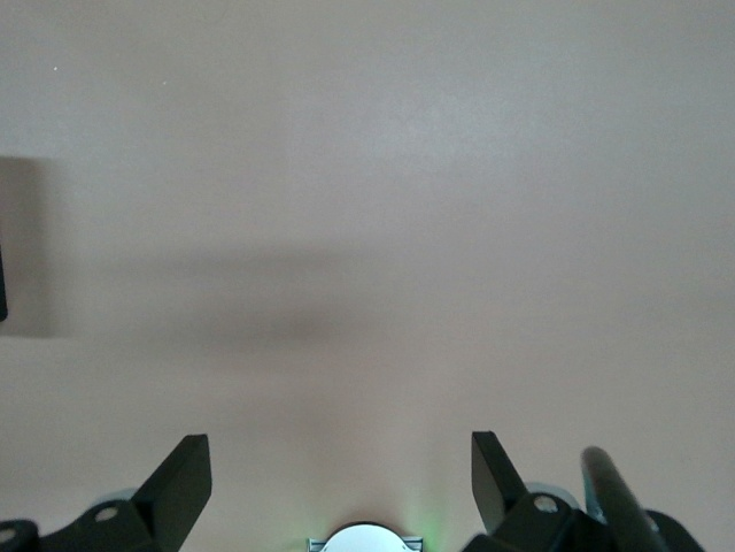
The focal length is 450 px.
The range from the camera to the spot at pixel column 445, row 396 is 67 centimetres.
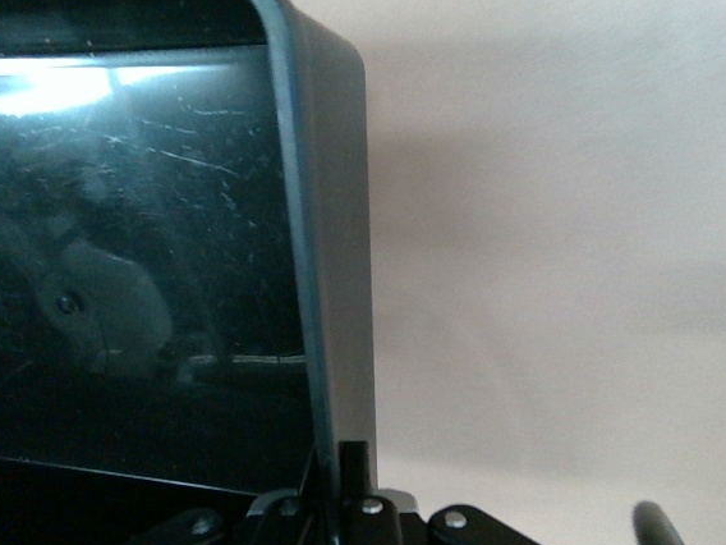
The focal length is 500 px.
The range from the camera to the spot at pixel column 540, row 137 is 26 centimetres.
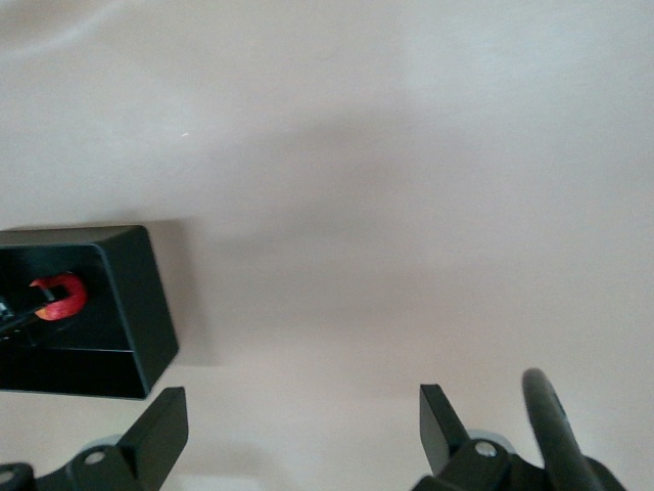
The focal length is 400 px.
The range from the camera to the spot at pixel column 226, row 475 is 75 centimetres.
